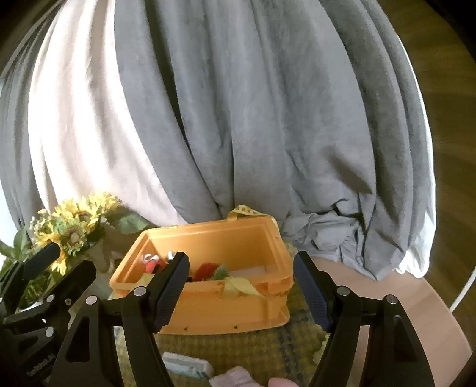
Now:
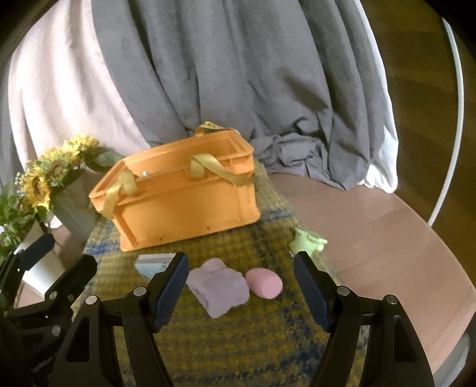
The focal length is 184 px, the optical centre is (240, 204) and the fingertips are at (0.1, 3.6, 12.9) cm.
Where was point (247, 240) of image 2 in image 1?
[273, 343]
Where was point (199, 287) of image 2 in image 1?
out of view
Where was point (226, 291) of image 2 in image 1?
out of view
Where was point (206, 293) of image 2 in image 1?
out of view
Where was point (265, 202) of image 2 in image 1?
[295, 298]
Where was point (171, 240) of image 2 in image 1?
[196, 332]
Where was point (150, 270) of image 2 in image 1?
[176, 370]
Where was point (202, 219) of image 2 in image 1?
[229, 318]
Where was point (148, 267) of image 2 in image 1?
[175, 367]
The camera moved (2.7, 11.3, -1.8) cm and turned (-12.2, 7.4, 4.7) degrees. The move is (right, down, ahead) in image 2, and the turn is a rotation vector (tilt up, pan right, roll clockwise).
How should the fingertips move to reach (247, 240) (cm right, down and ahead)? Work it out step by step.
Match in image 1: (273, 343)
Lens distortion: too large to triangulate
Estimated depth: about 31.2 cm
Right of the camera = (x - centre x) * depth / focal length = (247 - 240) * 31.2 / 184 = 1.2 cm
Down from the camera = (y - centre y) * depth / focal length = (240 - 204) * 31.2 / 184 = 6.1 cm
Offset = (right, down, depth) - fingertips = (1.2, 6.1, 31.2) - (0.1, 3.6, 12.9) = (1.1, 2.5, 18.3) cm
Would the fingertips close on that exact spot? no
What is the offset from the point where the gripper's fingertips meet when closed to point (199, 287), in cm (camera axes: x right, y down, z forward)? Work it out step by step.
Match in image 1: out of view, so can't triangulate
Estimated depth: about 18.7 cm
Right of the camera: about -4.6 cm
Down from the camera: about 9.3 cm
Offset = (right, down, depth) - fingertips = (-4.6, 9.3, 18.7) - (0.1, 3.6, 12.9) = (-4.7, 5.7, 5.8) cm
Would the fingertips close on that exact spot? no
